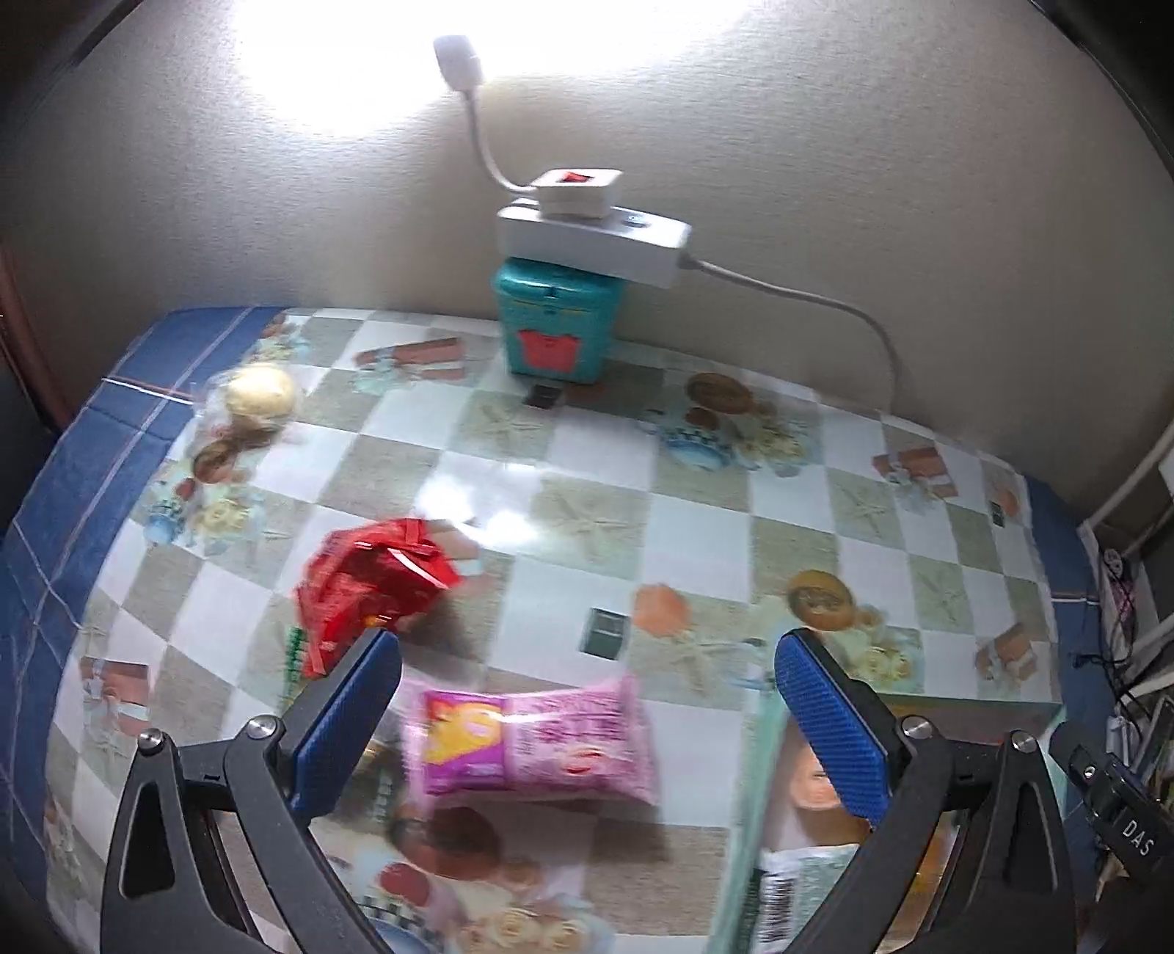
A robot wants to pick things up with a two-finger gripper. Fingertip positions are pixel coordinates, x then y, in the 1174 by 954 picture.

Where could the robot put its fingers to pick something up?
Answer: [[511, 677], [524, 823]]

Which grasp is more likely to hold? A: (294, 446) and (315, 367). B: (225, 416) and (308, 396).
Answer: B

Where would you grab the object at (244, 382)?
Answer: [[221, 437], [305, 380]]

